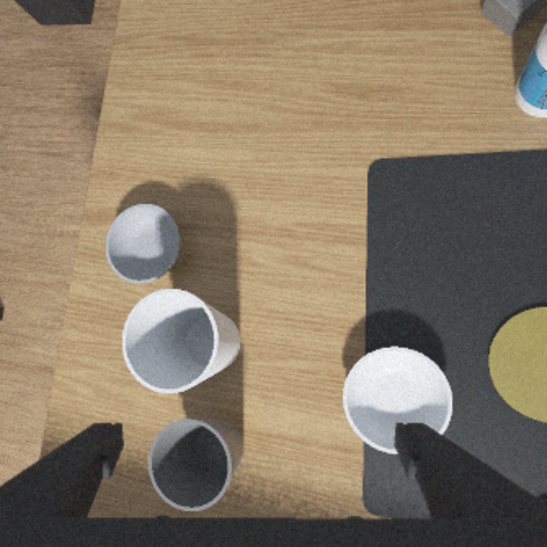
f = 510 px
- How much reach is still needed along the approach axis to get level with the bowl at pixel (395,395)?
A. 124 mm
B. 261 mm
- B
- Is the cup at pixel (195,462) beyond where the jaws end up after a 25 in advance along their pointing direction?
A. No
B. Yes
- A
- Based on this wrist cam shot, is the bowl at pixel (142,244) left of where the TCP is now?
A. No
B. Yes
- B
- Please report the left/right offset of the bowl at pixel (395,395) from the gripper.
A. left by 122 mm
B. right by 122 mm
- B
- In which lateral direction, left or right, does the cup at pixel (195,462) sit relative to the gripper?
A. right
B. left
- B
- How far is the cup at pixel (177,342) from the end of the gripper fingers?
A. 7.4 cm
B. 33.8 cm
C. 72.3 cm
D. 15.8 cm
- B
